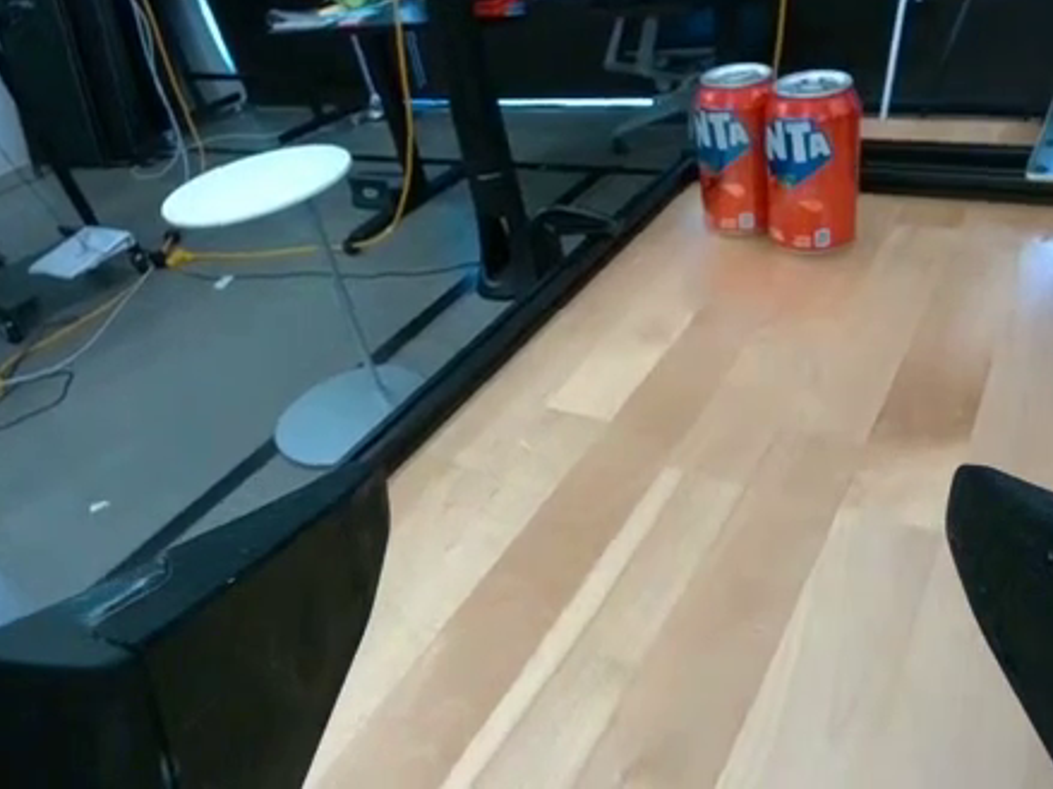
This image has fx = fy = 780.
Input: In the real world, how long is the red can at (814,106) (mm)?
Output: Judging from the image, the red can at (814,106) is about 126 mm long.
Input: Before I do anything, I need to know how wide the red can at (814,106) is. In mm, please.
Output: The breadth of the red can at (814,106) is about 62 mm.
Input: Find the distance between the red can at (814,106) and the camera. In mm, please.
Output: The red can at (814,106) is at a depth of 527 mm.
